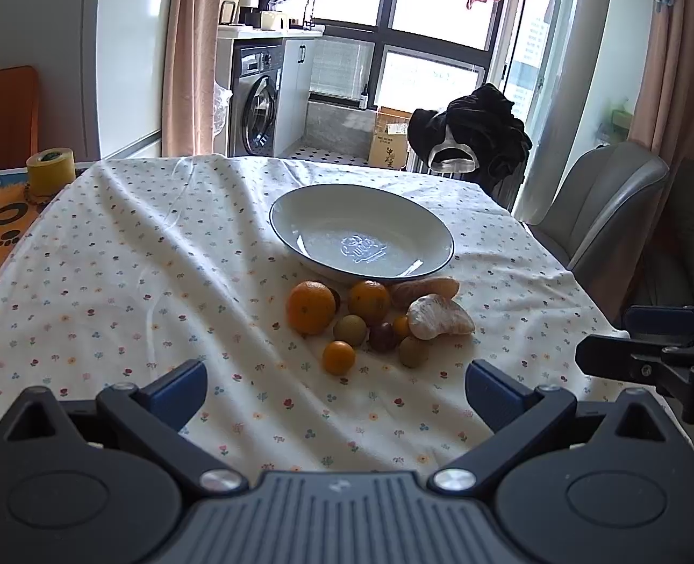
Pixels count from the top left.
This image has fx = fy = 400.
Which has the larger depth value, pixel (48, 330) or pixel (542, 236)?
Pixel (542, 236)
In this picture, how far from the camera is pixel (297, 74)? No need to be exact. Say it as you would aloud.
Two hundred thirty-seven centimetres
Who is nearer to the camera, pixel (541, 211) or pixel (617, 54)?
Pixel (617, 54)
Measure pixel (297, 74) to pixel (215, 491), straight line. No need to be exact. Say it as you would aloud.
Two hundred seventy-two centimetres
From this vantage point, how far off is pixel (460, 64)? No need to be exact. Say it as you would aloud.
Two hundred fifty-two centimetres
